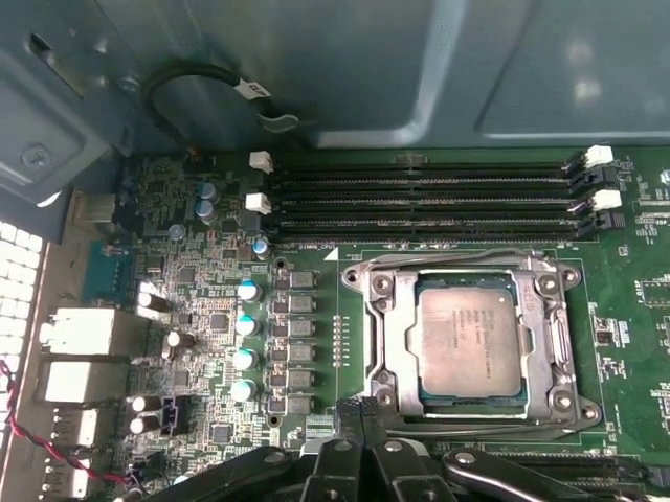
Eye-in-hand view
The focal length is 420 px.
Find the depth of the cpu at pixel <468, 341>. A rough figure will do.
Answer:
17 cm.
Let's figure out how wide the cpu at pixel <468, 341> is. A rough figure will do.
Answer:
4 cm.
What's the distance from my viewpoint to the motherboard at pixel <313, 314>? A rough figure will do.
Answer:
18 cm.
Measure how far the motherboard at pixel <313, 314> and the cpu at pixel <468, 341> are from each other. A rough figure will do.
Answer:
6 cm.
